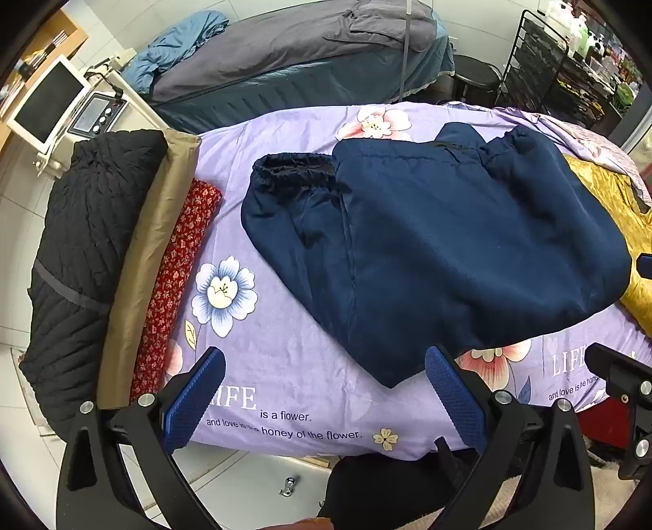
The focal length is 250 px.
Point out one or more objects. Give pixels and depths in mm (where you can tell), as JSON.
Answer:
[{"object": "jacket", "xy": [448, 245], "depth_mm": 157}, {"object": "gathered cuff", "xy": [294, 167]}]

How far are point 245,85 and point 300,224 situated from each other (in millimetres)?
928

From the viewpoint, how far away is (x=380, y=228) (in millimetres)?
190

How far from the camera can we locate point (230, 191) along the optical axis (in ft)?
1.375

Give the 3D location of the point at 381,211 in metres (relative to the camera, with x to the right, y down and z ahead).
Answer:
(0.044, -0.048, 0.186)

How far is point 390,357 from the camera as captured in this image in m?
0.212

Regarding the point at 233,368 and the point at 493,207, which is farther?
the point at 233,368

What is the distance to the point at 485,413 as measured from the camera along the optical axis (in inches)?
2.30

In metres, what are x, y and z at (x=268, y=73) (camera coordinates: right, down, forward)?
(-0.224, -0.781, 0.728)

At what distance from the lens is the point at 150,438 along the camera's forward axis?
0.049 metres

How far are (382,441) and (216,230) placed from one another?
44.9 cm

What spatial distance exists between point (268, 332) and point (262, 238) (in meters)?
0.144

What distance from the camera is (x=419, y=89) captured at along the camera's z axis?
0.664 m

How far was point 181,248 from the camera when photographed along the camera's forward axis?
0.380 m

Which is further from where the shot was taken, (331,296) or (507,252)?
(331,296)

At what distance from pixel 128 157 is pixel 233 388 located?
374 mm

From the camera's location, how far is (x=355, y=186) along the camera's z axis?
0.660 feet
